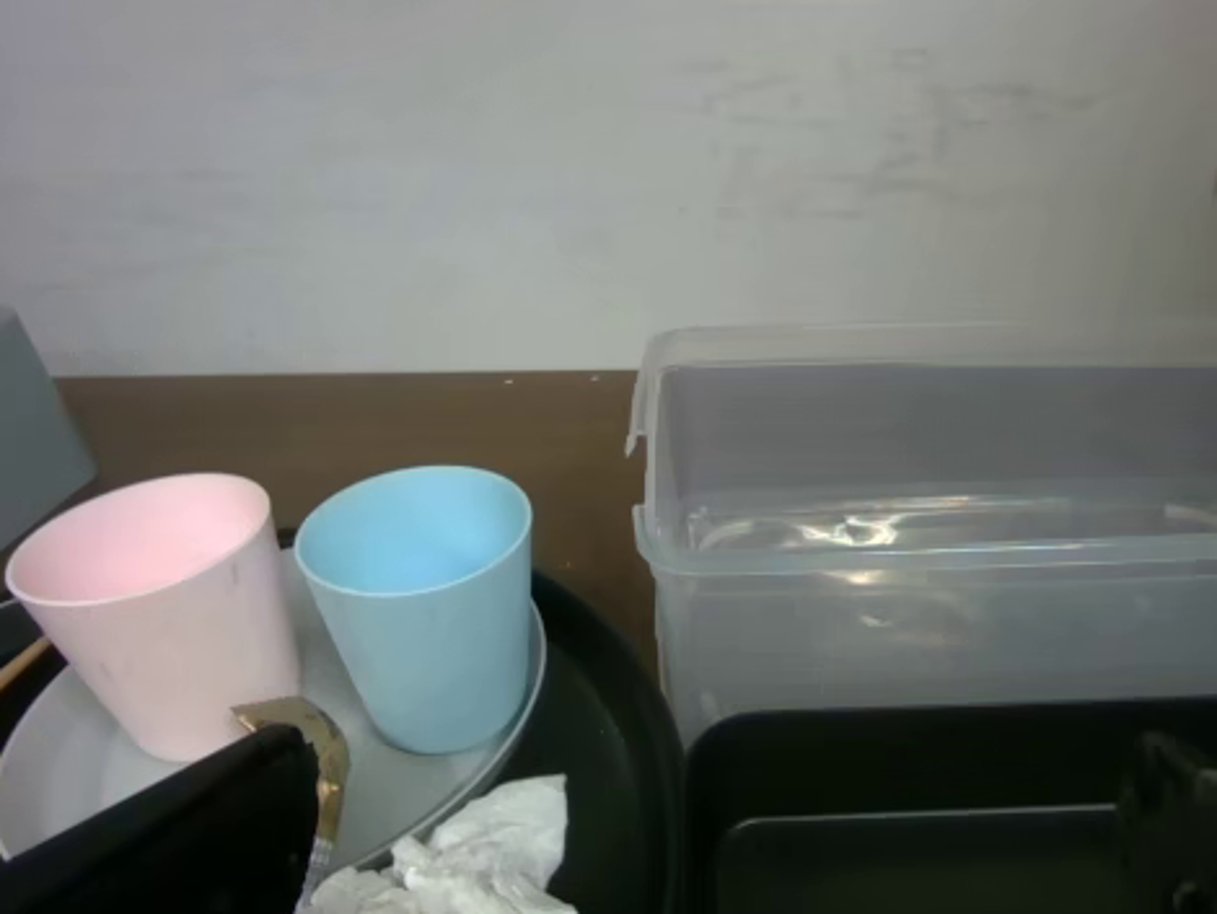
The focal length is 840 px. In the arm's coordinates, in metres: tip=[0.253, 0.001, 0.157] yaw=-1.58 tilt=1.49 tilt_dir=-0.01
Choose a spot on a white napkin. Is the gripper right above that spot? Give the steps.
White napkin: pixel (464, 881)
Going straight down, the gripper lands: below the image
Error right in the image ≈ -0.072 m
Error up in the image ≈ 0.079 m
Image right, in the arm's axes = (cos(yaw), sin(yaw)) = (cos(-1.58), sin(-1.58)) = (-0.009, -1.000)
Image up, in the arm's axes = (-sin(yaw), cos(yaw)) = (1.000, -0.009)
Move = error right × image right + error up × image up = -0.072 × (-0.009, -1.000) + 0.079 × (1.000, -0.009) = (0.080, 0.071) m
Goal = tip + move = (0.253, 0.001) + (0.080, 0.071) = (0.333, 0.072) m
Distance to move = √(0.080² + 0.071²) = 0.107 m
Lined up (within 0.02 m)? 0.107 ≥ 0.02, so no
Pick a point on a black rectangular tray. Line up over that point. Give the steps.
Black rectangular tray: pixel (907, 816)
Going straight down, the gripper lands: below the image
Error right in the image ≈ 0.063 m
Error up in the image ≈ 0.126 m
Image right, in the arm's axes = (cos(yaw), sin(yaw)) = (cos(-1.58), sin(-1.58)) = (-0.009, -1.000)
Image up, in the arm's axes = (-sin(yaw), cos(yaw)) = (1.000, -0.009)
Move = error right × image right + error up × image up = 0.063 × (-0.009, -1.000) + 0.126 × (1.000, -0.009) = (0.125, -0.064) m
Goal = tip + move = (0.253, 0.001) + (0.125, -0.064) = (0.378, -0.063) m
Distance to move = √(0.125² + (-0.064)²) = 0.140 m
Lined up already (within 0.02 m)? 0.140 ≥ 0.02, so no
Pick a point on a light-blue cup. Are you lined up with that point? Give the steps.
Light-blue cup: pixel (413, 545)
Going straight down, the gripper lands: below the image
Error right in the image ≈ -0.118 m
Error up in the image ≈ 0.197 m
Image right, in the arm's axes = (cos(yaw), sin(yaw)) = (cos(-1.58), sin(-1.58)) = (-0.009, -1.000)
Image up, in the arm's axes = (-sin(yaw), cos(yaw)) = (1.000, -0.009)
Move = error right × image right + error up × image up = -0.118 × (-0.009, -1.000) + 0.197 × (1.000, -0.009) = (0.198, 0.116) m
Goal = tip + move = (0.253, 0.001) + (0.198, 0.116) = (0.451, 0.117) m
Distance to move = √(0.198² + 0.116²) = 0.229 m
Lined up (within 0.02 m)? 0.229 ≥ 0.02, so no
